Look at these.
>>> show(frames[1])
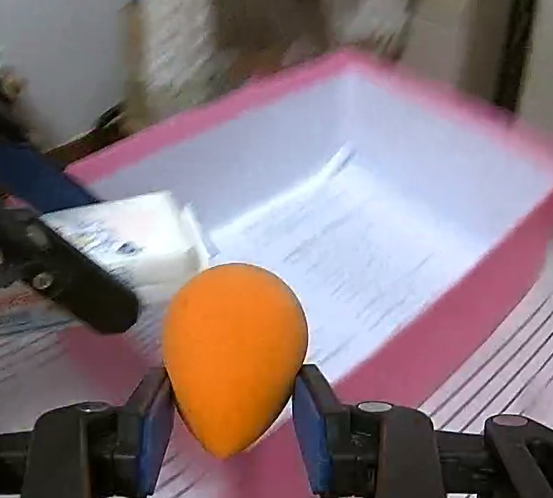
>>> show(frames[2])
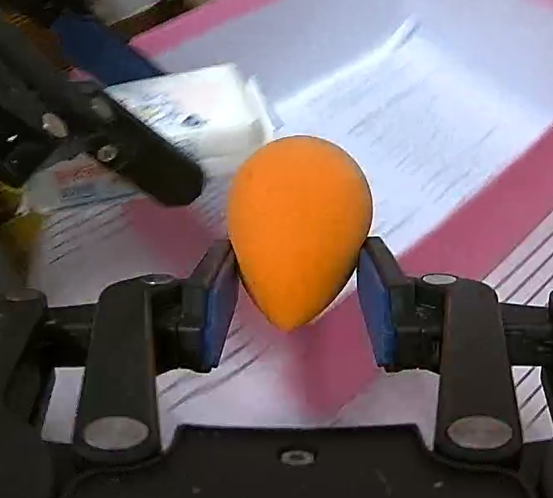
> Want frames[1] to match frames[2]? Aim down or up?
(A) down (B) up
(A)
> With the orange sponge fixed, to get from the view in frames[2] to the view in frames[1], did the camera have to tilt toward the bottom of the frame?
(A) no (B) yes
(A)
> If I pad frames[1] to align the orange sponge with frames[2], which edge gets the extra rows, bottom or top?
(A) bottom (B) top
(A)
